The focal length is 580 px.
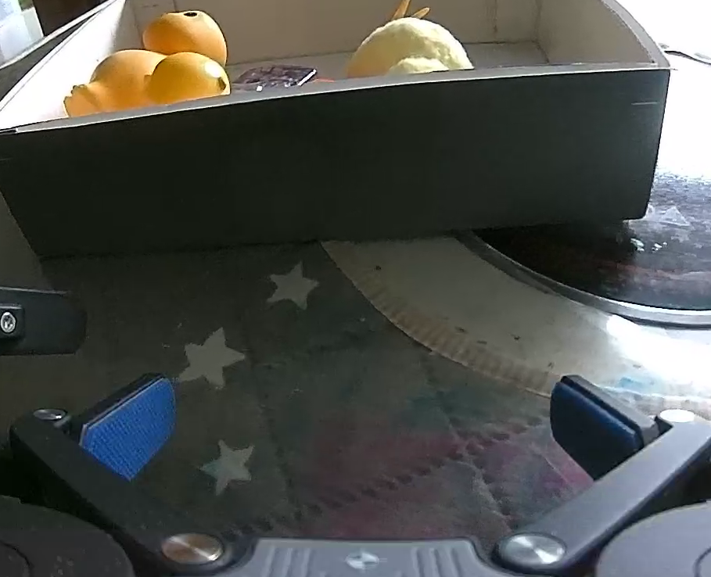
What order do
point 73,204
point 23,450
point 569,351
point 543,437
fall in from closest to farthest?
point 23,450, point 543,437, point 569,351, point 73,204

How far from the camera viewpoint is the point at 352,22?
1.125 ft

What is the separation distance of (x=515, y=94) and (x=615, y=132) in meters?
0.043

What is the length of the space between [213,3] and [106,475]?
0.338 metres

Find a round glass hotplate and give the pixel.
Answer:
(699, 238)

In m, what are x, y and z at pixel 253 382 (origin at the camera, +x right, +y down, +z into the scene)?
(-0.034, 0.032, 0.192)

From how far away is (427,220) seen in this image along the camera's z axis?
0.224 meters

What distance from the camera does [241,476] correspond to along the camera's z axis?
167 millimetres

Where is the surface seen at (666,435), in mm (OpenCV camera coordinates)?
(49, 24, 81)

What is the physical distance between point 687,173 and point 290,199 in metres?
0.189

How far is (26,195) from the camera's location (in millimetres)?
218

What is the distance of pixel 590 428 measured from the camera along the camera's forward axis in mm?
110

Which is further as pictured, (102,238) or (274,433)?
(102,238)

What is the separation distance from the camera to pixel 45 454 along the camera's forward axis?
0.243 ft

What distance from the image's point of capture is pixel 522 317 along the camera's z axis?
19.8cm

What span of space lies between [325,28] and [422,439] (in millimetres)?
279

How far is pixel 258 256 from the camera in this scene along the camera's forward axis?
0.768 ft

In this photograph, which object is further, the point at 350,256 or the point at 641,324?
the point at 350,256
